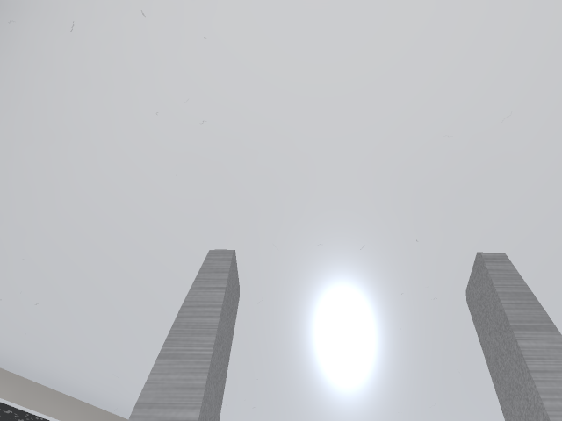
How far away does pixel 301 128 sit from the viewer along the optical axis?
128 mm

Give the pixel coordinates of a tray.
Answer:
(308,196)

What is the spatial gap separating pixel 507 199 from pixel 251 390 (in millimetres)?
132

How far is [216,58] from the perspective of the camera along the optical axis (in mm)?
117

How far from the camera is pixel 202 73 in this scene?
12.0 centimetres

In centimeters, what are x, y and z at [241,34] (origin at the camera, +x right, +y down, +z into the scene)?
(-0.9, -4.1, 11.3)

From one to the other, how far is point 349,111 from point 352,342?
9.7 cm

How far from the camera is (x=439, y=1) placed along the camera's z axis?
106 mm

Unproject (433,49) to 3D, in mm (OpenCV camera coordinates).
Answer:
(36, -39, 113)

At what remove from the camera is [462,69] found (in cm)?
11.5

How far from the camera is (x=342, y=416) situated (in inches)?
8.54

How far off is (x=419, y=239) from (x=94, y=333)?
125 mm

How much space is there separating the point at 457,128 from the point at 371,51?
0.03 m

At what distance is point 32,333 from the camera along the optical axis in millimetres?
187

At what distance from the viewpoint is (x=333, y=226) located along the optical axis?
0.486 ft
